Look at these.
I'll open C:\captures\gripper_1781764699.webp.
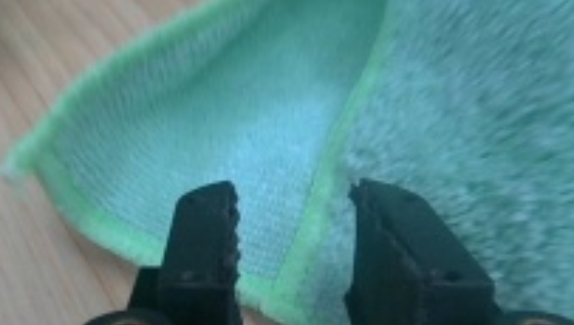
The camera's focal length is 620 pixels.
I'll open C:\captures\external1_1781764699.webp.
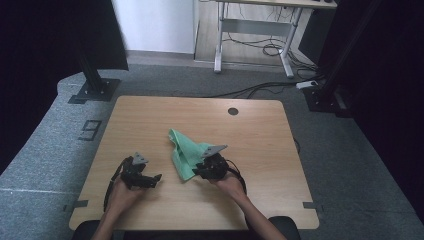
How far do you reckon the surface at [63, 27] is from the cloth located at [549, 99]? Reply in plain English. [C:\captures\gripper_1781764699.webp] Roughly 14.3 centimeters in a straight line.
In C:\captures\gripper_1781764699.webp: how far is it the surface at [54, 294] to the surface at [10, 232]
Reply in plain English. Roughly 2.3 centimeters.
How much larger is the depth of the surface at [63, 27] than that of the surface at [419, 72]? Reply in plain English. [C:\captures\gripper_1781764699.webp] 5.4 centimeters, approximately.
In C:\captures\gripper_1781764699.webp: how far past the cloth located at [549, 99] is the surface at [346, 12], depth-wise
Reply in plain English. Depth difference is 6.4 centimeters.
